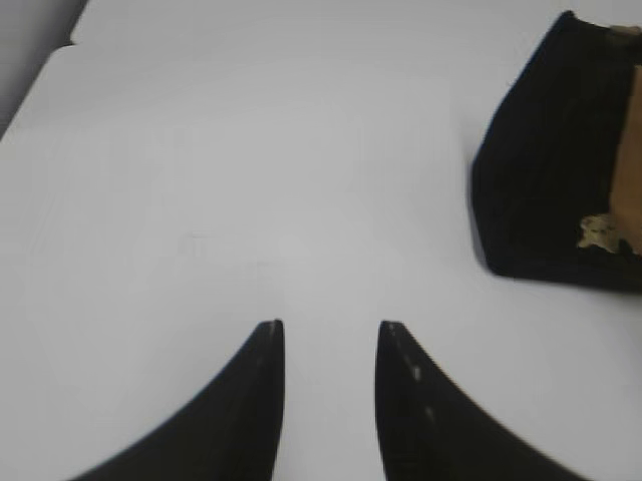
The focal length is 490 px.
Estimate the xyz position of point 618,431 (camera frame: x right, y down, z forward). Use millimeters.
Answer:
(203, 141, 339)

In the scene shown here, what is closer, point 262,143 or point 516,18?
point 262,143

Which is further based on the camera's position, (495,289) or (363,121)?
(363,121)

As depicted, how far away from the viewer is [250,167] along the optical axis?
0.527m

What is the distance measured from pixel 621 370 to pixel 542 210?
0.131 meters

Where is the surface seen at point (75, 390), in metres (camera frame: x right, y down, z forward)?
(-0.175, 0.119, 0.356)

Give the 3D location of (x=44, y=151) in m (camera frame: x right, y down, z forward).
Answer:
(-0.299, -0.079, 0.539)

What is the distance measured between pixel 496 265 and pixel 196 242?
26.8 centimetres

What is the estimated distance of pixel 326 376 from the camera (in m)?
0.365

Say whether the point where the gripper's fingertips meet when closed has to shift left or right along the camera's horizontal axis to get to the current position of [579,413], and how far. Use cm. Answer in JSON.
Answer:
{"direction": "right", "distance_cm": 17.7}

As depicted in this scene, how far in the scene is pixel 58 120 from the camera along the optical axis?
577 mm

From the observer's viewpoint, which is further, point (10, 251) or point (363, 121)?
point (363, 121)

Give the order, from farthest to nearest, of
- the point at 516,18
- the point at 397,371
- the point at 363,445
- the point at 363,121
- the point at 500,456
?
the point at 516,18
the point at 363,121
the point at 363,445
the point at 397,371
the point at 500,456

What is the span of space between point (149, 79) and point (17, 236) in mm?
279

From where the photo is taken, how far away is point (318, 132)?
571 millimetres

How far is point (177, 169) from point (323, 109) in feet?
0.637

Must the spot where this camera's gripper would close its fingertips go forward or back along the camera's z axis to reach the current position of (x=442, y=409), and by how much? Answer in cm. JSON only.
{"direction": "back", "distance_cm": 4.0}

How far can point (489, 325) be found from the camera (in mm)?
396

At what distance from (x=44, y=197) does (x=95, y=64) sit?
0.843ft

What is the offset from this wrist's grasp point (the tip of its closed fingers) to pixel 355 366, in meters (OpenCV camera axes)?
(0.023, 0.071, 0.250)

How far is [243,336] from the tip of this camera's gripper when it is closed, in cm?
28.0

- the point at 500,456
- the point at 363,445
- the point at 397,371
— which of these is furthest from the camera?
the point at 363,445

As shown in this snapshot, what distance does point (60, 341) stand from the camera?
0.383 m

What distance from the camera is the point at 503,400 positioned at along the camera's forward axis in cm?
35.3

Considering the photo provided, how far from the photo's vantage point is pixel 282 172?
52.2 cm

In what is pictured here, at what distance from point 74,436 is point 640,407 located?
39.1cm

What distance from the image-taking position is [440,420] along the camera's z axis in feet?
0.253
